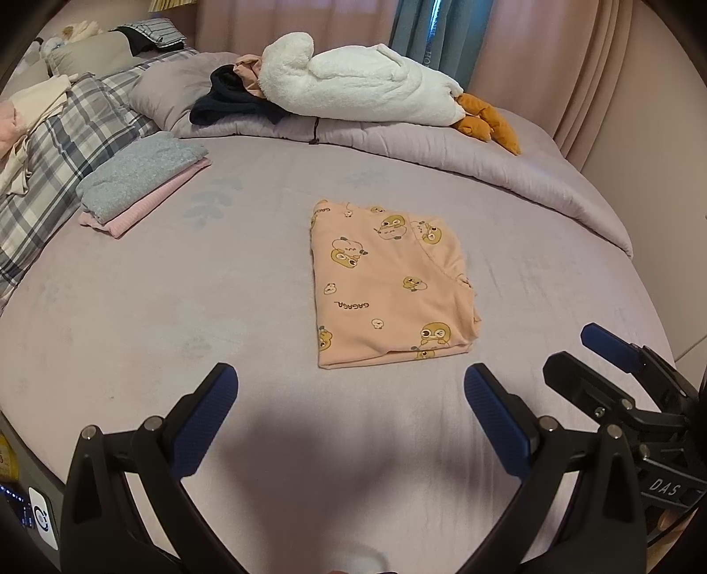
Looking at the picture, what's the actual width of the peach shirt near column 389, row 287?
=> The peach shirt near column 389, row 287: about 17 centimeters.
